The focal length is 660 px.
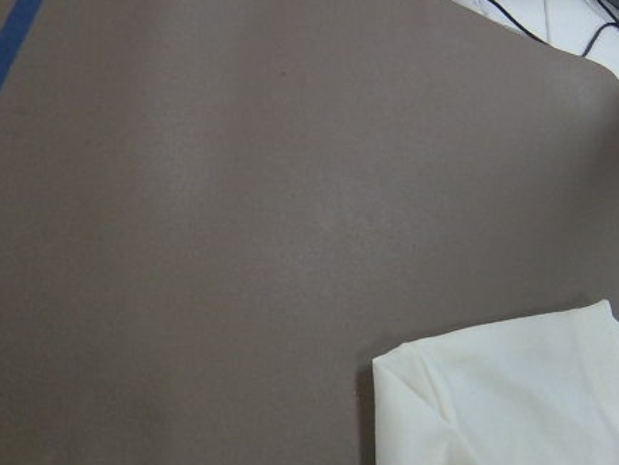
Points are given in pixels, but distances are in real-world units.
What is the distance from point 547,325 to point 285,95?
6.87 inches

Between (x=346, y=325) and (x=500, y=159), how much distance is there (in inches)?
6.10

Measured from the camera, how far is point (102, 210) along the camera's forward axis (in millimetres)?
259

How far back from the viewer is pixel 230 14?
0.339 meters

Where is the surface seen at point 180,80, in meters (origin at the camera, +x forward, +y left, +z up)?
(0.306, 0.060, 0.071)

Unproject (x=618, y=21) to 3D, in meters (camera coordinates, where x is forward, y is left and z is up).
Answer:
(0.734, -0.331, 0.226)

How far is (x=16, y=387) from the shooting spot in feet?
0.707

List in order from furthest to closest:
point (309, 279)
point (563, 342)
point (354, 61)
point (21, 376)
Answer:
point (354, 61)
point (563, 342)
point (309, 279)
point (21, 376)

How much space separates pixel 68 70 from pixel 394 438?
0.207 meters

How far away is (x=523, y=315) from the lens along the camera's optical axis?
0.333 m

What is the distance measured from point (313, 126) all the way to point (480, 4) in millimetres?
387

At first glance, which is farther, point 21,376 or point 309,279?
point 309,279

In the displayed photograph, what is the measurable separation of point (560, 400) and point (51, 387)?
0.755ft

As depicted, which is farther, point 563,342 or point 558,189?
point 558,189

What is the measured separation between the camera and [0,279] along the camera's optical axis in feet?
0.753

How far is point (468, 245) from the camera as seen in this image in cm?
33.9

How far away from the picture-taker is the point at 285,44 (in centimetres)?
34.6

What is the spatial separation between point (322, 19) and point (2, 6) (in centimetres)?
16.5

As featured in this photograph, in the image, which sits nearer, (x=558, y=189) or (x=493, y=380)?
(x=493, y=380)

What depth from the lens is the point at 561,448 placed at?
0.304m

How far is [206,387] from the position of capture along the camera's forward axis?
9.63 inches

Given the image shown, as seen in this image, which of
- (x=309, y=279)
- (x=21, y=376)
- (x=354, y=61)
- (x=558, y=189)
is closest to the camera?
(x=21, y=376)

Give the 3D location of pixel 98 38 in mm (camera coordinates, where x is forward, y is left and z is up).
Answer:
(296, 95, 87)
